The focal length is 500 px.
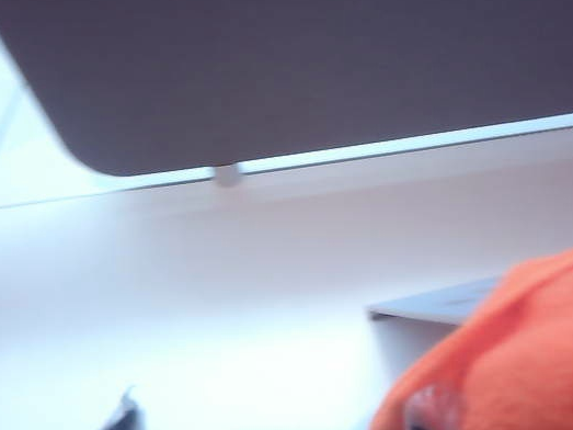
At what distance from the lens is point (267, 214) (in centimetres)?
36.3

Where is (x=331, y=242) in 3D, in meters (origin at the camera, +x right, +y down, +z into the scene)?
(0.031, 0.019, 0.337)

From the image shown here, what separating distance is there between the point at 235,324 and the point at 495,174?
0.219m

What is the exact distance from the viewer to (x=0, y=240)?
14.79 inches

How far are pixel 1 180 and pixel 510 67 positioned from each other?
15.67 inches

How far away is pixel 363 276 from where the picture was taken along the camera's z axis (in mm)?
313

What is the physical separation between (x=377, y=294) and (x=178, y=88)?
181 mm

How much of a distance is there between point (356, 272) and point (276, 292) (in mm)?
53

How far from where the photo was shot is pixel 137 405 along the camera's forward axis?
0.274 metres

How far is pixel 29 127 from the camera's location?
468 mm

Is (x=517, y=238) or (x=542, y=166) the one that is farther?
(x=542, y=166)

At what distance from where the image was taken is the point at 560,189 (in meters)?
0.344

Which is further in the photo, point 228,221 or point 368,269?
point 228,221

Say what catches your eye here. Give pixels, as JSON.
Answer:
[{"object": "cloth", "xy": [550, 371]}]

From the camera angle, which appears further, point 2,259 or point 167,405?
point 2,259

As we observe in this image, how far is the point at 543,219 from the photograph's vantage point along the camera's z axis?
327 mm

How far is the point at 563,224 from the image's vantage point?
1.055 feet

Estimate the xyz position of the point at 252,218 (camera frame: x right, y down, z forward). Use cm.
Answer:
(-2.4, 0.3, 36.2)
